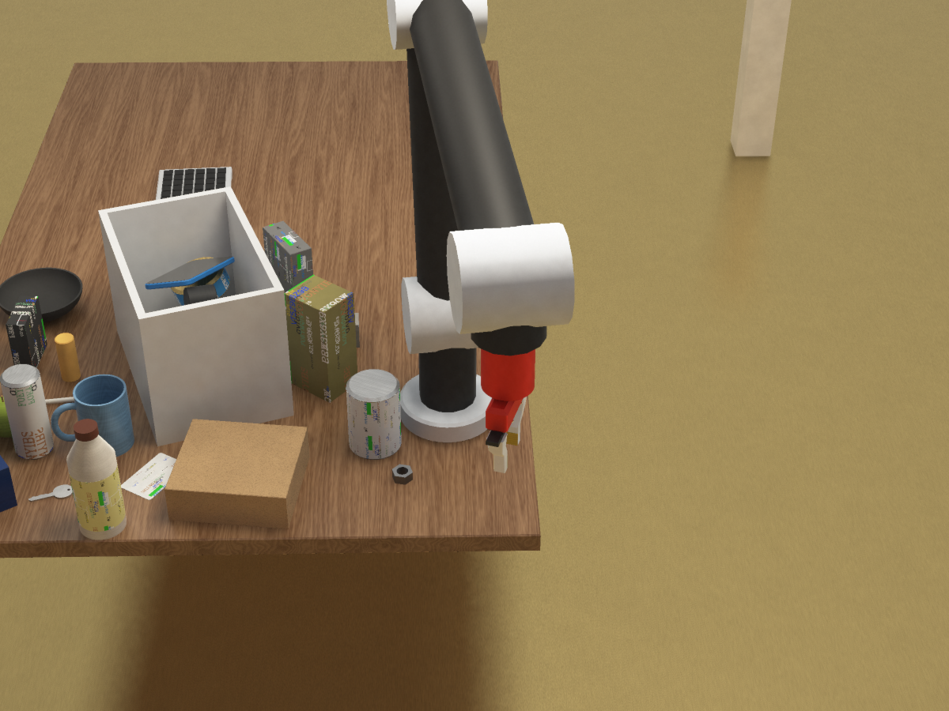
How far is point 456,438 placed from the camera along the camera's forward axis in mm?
2206

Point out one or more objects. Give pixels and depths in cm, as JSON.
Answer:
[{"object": "bottle", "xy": [96, 483], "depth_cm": 199.2}, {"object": "mug", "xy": [103, 408], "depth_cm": 213.0}]

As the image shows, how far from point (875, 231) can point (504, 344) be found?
2.51m

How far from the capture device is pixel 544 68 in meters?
4.63

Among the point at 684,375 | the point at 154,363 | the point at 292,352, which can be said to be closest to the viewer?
the point at 154,363

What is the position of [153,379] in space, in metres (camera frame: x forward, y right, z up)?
(2.136, -0.441, -0.033)

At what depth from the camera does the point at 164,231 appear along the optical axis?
2346 mm

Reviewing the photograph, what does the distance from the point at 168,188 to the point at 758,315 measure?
1481 mm

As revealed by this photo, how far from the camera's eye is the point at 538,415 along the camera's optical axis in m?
3.29

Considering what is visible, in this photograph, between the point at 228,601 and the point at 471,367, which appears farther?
the point at 228,601

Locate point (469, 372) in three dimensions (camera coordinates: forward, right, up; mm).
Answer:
(2191, -7, -24)

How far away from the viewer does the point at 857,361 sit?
345.7cm

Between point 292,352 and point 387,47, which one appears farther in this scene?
point 387,47

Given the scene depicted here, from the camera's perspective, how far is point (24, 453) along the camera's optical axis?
7.112 ft

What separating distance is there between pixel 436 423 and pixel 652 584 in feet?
2.82

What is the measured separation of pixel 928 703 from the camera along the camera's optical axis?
8.737 feet

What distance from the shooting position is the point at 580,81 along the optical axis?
14.967 ft

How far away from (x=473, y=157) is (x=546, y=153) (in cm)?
254.7
